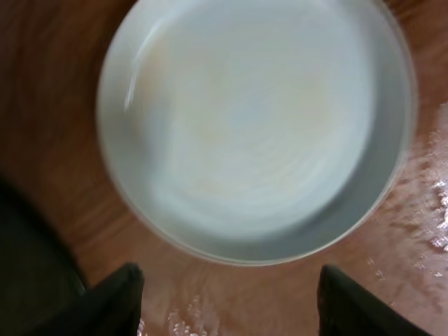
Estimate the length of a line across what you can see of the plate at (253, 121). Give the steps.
Real span ≈ 21.8 cm
Edge pixels: (97, 133), (412, 133)
Span in pixels = 412 - 97 = 315 px
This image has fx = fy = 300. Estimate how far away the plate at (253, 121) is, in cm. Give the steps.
Distance from the camera = focal length · real span / span in pixels = 300 · 21.8 / 315 = 20.8 cm
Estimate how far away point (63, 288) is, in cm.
26.8
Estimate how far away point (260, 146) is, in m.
0.210
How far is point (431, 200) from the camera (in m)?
0.200
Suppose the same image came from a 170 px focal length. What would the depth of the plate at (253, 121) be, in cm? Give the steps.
Distance from the camera = focal length · real span / span in pixels = 170 · 21.8 / 315 = 11.8 cm
